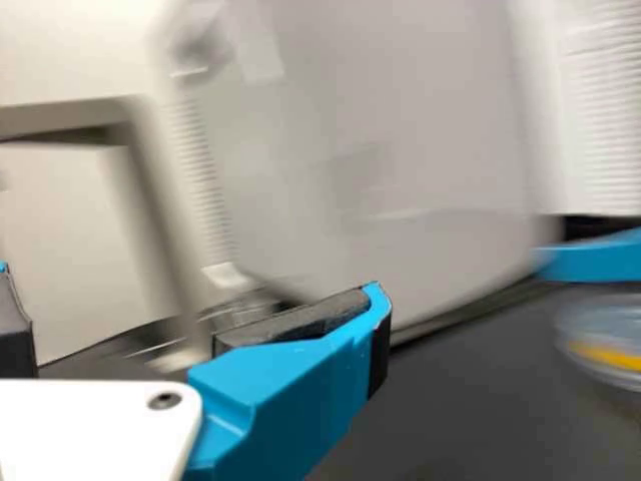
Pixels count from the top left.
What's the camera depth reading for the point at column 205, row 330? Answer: 37 cm or so.
